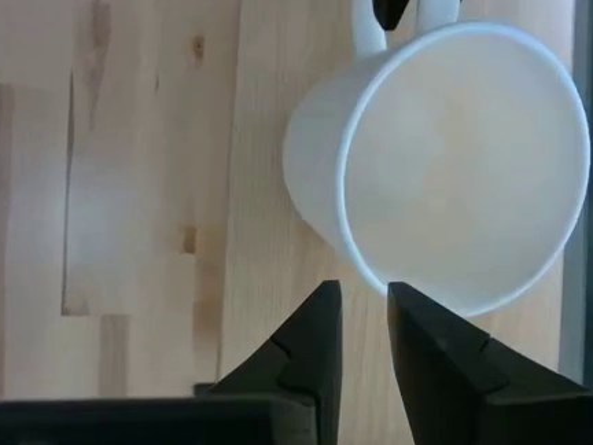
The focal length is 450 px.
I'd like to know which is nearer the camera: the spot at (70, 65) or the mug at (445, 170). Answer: Going with the mug at (445, 170).
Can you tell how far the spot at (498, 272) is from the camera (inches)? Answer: Looks like 6.0in.
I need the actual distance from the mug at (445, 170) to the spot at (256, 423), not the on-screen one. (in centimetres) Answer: 16.0cm
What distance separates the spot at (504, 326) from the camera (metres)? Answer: 0.243m.
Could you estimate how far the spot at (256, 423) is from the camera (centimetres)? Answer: 3.4cm, roughly.
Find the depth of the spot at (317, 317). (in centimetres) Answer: Its depth is about 8.2cm.
